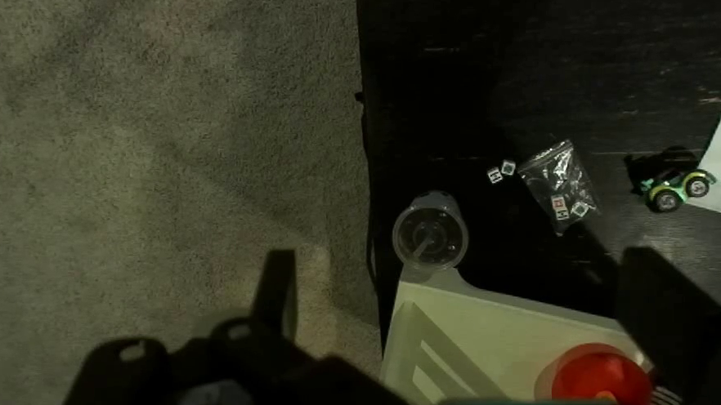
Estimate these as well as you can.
Suppose the image is cut in two down the middle and only the right piece is saved. Is the plastic bag seen at <555, 176> in the saved piece?
Yes
Is the horizontal gap from the plastic bag seen at <555, 176> to the left edge bigger than half the image width?
Yes
